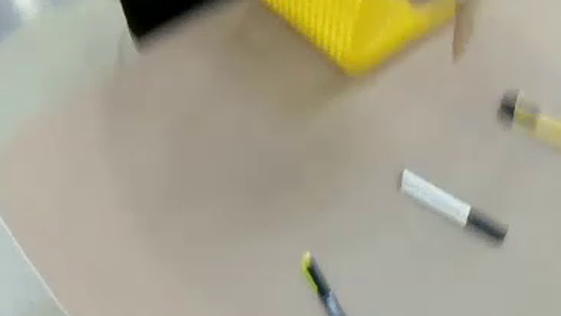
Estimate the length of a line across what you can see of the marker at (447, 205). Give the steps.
True size ~ 13.3 cm
Edges: (402, 180), (503, 237)
Size in the image = sqrt((503 - 402)**2 + (237 - 180)**2) = 116 px
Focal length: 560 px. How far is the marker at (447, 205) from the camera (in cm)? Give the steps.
Depth = focal length * true size / size in the image = 560 * 13.3 / 116 = 64.2 cm
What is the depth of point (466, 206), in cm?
62.6
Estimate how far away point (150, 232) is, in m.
0.539
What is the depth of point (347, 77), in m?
0.665
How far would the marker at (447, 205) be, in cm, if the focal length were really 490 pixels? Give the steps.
Depth = focal length * true size / size in the image = 490 * 13.3 / 116 = 56.2 cm
